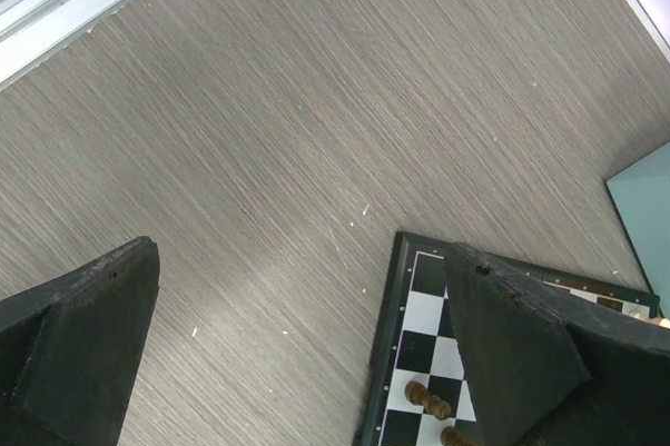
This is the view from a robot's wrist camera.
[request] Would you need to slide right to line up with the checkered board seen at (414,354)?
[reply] yes
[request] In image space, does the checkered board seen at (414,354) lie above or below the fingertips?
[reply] below
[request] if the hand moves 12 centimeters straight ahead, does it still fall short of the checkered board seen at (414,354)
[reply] no
